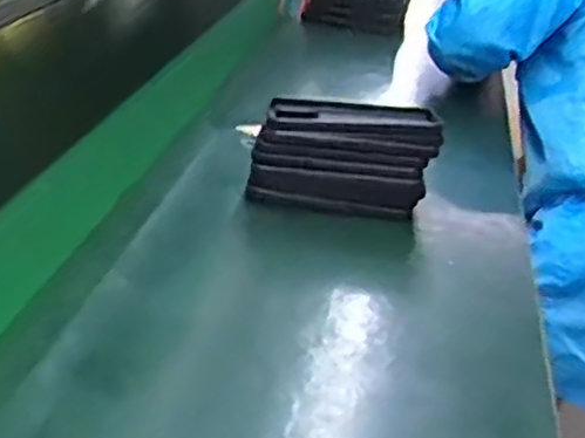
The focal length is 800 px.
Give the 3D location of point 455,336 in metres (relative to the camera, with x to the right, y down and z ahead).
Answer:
(0.128, 0.093, 0.635)

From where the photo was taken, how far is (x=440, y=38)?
1.128 m

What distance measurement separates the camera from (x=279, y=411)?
0.536 meters

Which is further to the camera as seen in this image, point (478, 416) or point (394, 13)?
point (394, 13)

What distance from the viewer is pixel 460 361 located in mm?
594

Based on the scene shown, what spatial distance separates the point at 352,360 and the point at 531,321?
6.66 inches

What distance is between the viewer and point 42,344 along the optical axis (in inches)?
22.46

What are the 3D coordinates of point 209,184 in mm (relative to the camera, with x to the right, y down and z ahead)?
(-86, -36, 830)

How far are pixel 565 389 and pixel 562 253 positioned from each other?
18.4 centimetres

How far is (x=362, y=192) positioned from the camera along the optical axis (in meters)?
0.789

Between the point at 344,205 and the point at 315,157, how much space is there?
0.056m

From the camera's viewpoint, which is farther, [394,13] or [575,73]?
[394,13]

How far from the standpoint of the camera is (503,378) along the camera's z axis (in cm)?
57.5

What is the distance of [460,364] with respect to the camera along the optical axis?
589 millimetres

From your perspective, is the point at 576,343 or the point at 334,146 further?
the point at 576,343

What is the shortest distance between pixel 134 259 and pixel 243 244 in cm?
14.0

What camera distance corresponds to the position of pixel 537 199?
1.137 m

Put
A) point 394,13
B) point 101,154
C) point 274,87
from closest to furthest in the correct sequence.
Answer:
1. point 101,154
2. point 394,13
3. point 274,87

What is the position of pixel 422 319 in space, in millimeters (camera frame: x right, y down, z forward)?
(112, 86, 697)

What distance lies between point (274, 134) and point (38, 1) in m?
0.957

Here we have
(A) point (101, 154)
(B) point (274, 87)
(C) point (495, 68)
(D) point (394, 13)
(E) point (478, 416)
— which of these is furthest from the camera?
(B) point (274, 87)

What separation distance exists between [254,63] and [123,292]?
1.028 meters

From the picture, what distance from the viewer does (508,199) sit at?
98.6 cm
